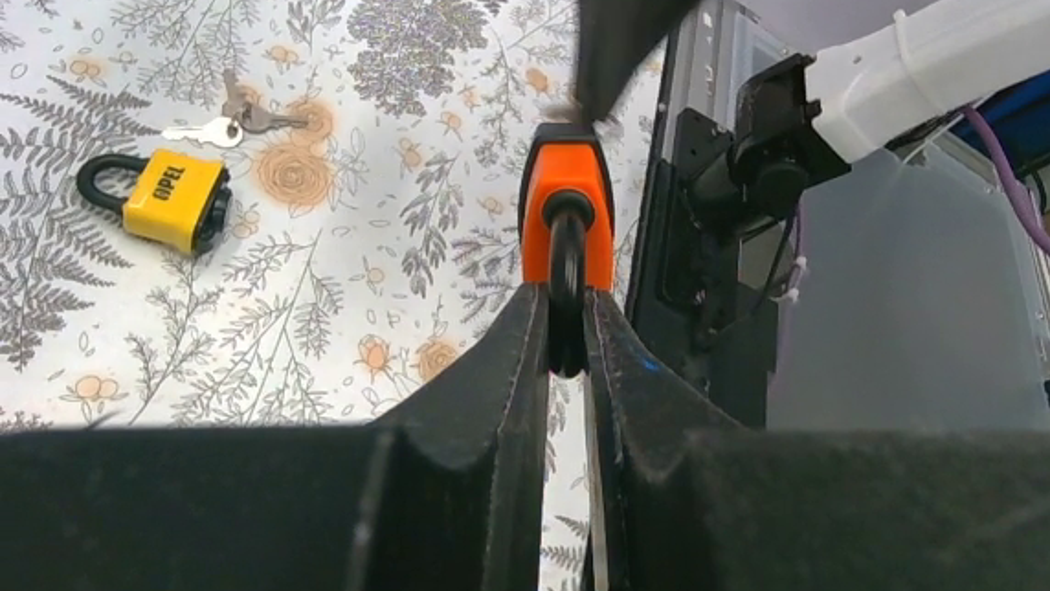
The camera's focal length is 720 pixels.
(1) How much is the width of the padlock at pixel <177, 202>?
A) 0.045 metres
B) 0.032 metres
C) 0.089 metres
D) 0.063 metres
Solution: A
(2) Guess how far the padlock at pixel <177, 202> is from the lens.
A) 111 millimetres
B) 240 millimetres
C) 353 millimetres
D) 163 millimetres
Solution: C
